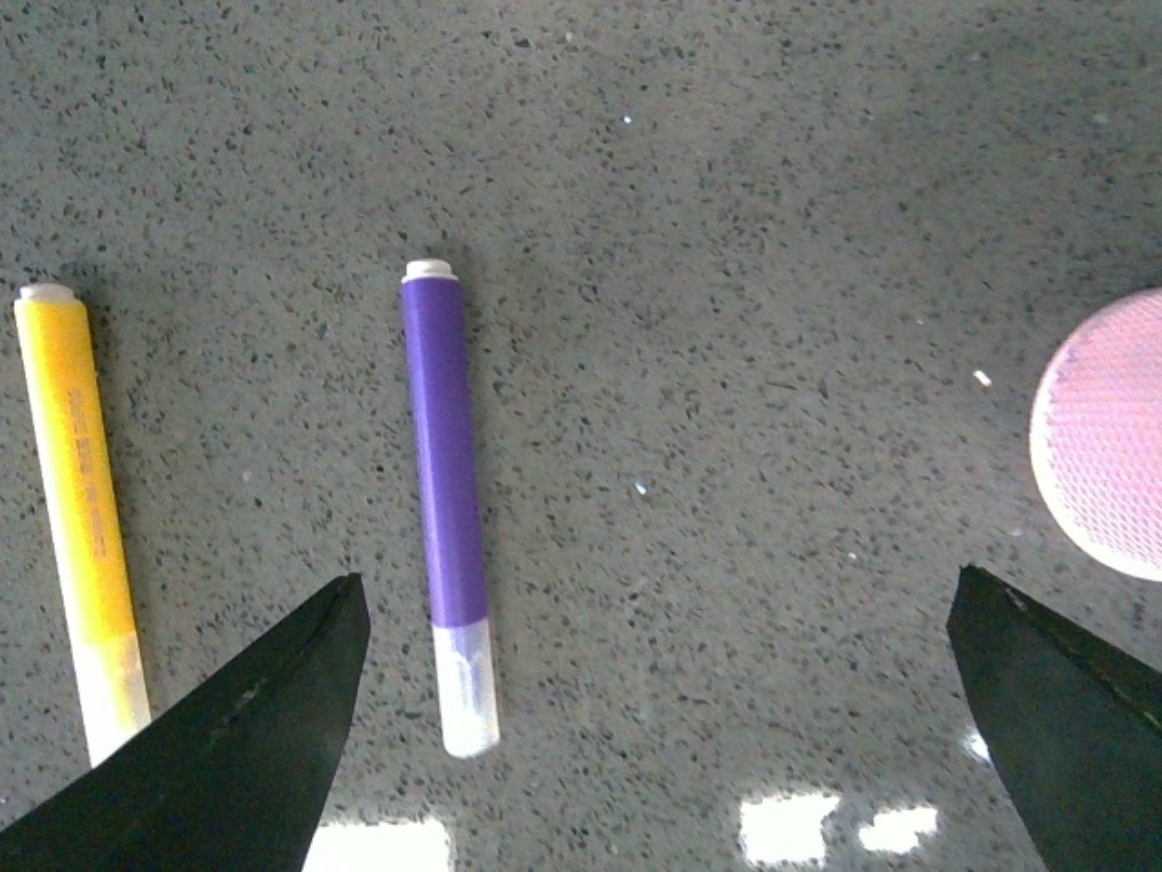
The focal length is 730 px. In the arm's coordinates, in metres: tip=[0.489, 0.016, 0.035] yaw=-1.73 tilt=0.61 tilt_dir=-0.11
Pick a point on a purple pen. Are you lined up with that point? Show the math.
Purple pen: at (433, 304)
Where the gripper would land if lowered straight down: (619, 554)
Offset right in the image ≈ -0.051 m
Offset up in the image ≈ 0.065 m
Image right, in the arm's axes = (cos(yaw), sin(yaw)) = (cos(-1.73), sin(-1.73)) = (-0.159, -0.987)
Image up, in the arm's axes = (-sin(yaw), cos(yaw)) = (0.987, -0.159)
Move = offset right * image right + offset up * image up = -0.051 * (-0.159, -0.987) + 0.065 * (0.987, -0.159) = (0.072, 0.040) m
Target = tip + move = (0.489, 0.016) + (0.072, 0.040) = (0.561, 0.056) m
Length of the move = sqrt(0.072^2 + 0.040^2) = 0.082 m
Lined up (within 0.02 m)? 0.082 >= 0.02, so no
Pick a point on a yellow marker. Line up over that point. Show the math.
Yellow marker: at (49, 317)
Where the gripper would land if lowered straight down: (619, 554)
Offset right in the image ≈ -0.152 m
Offset up in the image ≈ 0.060 m
Image right, in the arm's axes = (cos(yaw), sin(yaw)) = (cos(-1.73), sin(-1.73)) = (-0.159, -0.987)
Image up, in the arm's axes = (-sin(yaw), cos(yaw)) = (0.987, -0.159)
Move = offset right * image right + offset up * image up = -0.152 * (-0.159, -0.987) + 0.060 * (0.987, -0.159) = (0.083, 0.140) m
Target = tip + move = (0.489, 0.016) + (0.083, 0.140) = (0.572, 0.156) m
Length of the move = sqrt(0.083^2 + 0.140^2) = 0.163 m
Lined up before the move (within 0.02 m)? 0.163 >= 0.02, so no
